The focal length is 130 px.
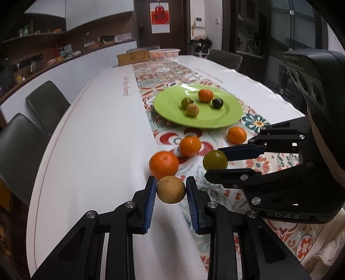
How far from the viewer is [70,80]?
3.643 ft

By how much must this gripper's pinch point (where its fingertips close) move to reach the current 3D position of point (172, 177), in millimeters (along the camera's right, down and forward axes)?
(2, -6, -8)

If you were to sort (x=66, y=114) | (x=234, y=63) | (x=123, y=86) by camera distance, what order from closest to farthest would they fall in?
(x=66, y=114) < (x=123, y=86) < (x=234, y=63)

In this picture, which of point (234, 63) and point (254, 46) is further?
point (254, 46)

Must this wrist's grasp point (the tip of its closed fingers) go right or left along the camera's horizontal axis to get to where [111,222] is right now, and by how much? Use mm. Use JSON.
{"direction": "left", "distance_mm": 33}

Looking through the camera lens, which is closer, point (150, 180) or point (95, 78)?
point (150, 180)

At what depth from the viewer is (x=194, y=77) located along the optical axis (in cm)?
51.0

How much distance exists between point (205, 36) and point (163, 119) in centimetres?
237.5

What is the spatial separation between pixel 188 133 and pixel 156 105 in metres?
0.10

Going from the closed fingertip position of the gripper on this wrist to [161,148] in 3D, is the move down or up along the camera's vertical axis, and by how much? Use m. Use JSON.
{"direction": "up", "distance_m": 0.032}

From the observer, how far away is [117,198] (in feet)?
0.54

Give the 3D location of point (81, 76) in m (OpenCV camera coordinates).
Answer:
(-1.274, -0.997, 1.368)

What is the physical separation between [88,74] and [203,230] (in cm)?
217.9

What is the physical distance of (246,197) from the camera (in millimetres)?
86

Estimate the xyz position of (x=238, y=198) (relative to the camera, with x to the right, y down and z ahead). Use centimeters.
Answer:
(9.4, 7.1, 15.6)

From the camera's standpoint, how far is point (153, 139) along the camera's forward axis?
244 mm

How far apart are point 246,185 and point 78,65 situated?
2081 millimetres

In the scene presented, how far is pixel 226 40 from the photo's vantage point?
1375 mm

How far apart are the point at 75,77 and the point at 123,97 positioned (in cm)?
156.1

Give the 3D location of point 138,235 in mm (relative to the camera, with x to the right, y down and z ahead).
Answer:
(-39, 106, 129)

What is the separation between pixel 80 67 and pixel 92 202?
203.0 cm

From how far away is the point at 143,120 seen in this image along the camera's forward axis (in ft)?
0.95

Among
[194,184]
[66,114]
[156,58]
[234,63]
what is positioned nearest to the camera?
[194,184]

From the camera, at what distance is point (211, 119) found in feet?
0.89

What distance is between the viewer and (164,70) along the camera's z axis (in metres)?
0.60

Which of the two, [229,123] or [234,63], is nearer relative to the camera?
[229,123]

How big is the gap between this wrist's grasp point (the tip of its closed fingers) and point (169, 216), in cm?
5.4
